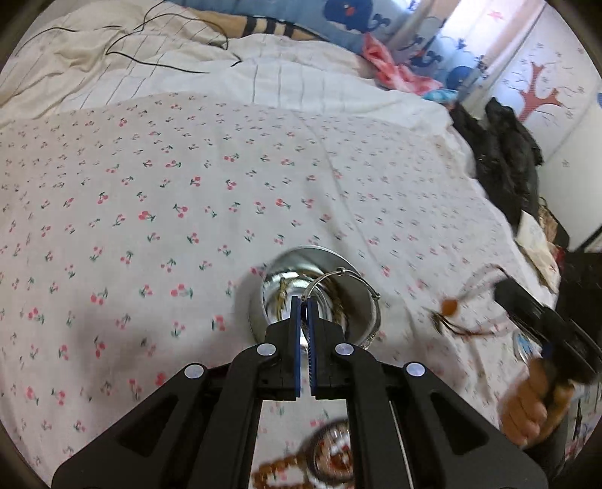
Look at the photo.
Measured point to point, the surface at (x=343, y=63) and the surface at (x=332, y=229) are seventy-four centimetres apart.
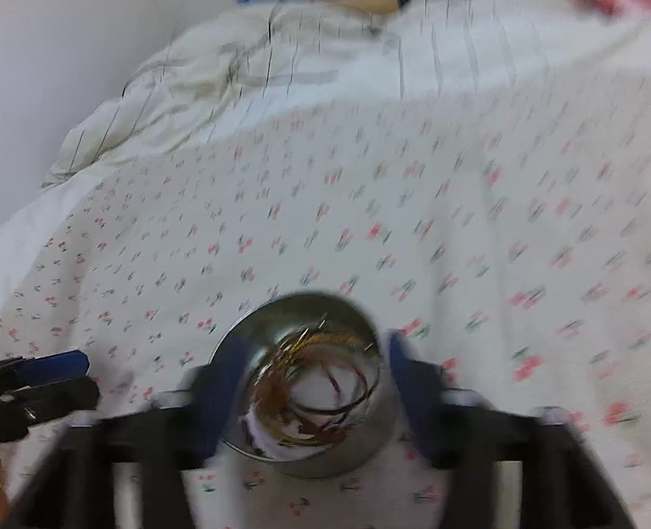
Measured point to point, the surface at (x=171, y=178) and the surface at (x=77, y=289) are twenty-four centimetres apart.
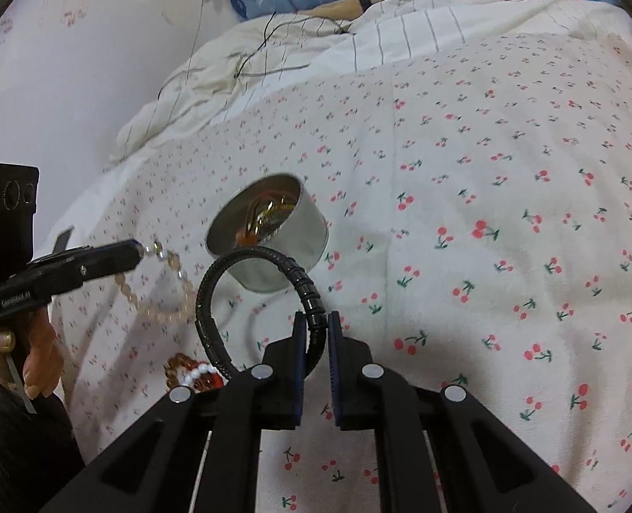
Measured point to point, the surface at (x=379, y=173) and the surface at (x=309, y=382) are seventeen centimetres apart.
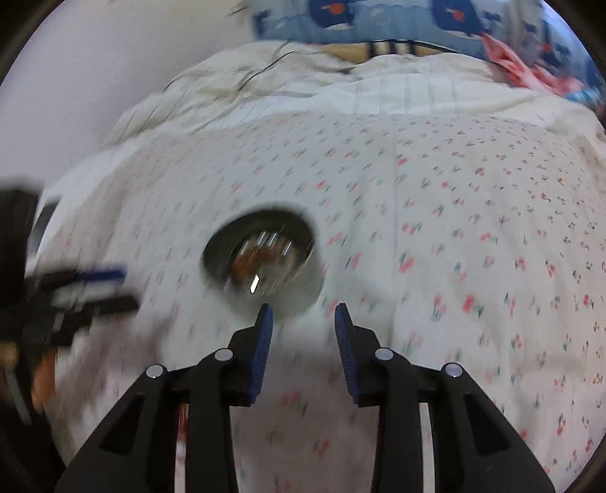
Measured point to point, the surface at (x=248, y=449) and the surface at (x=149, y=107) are eighty centimetres apart.
